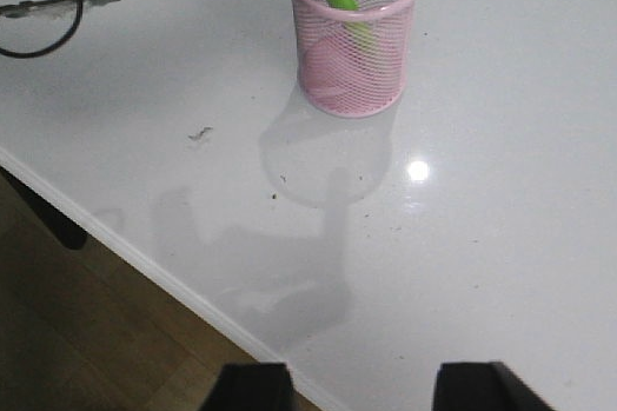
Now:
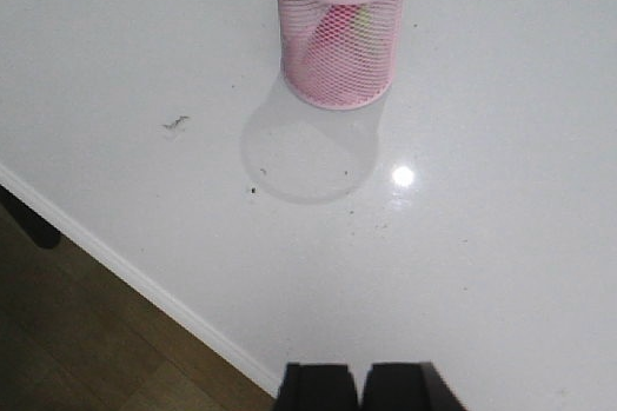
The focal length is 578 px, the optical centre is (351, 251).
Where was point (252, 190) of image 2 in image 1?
[273, 196]
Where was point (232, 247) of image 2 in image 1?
[255, 251]
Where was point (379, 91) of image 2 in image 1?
[391, 98]
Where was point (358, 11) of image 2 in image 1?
[370, 27]
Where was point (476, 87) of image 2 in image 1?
[484, 92]
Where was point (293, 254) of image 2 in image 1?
[313, 257]
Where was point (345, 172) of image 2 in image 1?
[360, 177]
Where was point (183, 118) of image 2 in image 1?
[206, 129]
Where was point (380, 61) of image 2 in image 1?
[392, 71]
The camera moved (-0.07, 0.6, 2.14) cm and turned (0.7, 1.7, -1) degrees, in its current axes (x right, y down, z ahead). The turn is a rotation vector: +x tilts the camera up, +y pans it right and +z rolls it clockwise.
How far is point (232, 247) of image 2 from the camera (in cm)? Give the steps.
In image 1: (255, 251)
Lens distortion: small
Without the rotation = (255, 251) rotated by (-0.7, -1.7, 1) degrees = (237, 256)
Disparity in y = 256 − 247 = 9 px, too small to triangulate
Estimated depth ≈ 35.8 cm
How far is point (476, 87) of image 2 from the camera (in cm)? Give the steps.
In image 1: (484, 92)
Lens distortion: small
Without the rotation = (484, 92) rotated by (-0.7, -1.7, 1) degrees = (468, 103)
Disparity in y = 103 − 87 = 16 px
Pixels from centre = 103 − 251 = -148 px
Depth = (focal length × move down − pixels from centre × move ahead) / disparity = (578 × 0.6 − (-148) × 2.14) / 16 = (346.8 − (-316.72)) / 16 = 663.52 / 16 = 41.5 cm
